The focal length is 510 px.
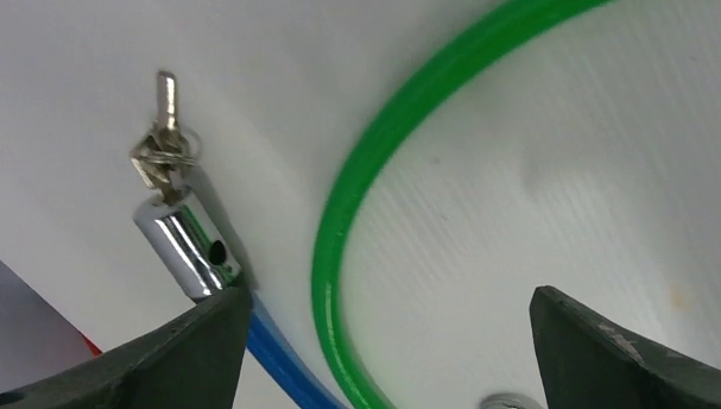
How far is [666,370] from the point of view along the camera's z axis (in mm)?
81

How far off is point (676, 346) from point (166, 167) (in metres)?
0.211

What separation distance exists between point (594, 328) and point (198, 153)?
0.514ft

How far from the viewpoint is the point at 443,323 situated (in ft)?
0.705

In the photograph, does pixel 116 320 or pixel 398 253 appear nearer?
pixel 398 253

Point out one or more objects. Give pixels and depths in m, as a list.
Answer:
- single key [164, 101]: 0.196 m
- chrome cylinder [184, 252]: 0.208 m

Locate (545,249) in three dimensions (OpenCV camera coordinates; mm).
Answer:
(67, 16, 181)

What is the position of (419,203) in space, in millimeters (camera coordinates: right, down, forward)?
(22, 0, 187)

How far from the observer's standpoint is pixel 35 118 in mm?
219

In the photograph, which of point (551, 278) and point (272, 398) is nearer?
point (551, 278)

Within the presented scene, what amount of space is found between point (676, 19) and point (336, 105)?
0.103 metres

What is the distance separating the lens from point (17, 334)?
302mm

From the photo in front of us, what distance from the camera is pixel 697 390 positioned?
69mm

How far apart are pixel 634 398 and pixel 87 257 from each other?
9.90 inches

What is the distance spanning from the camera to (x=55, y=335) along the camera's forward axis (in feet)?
1.040

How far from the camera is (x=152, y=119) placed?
202mm

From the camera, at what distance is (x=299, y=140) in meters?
0.188
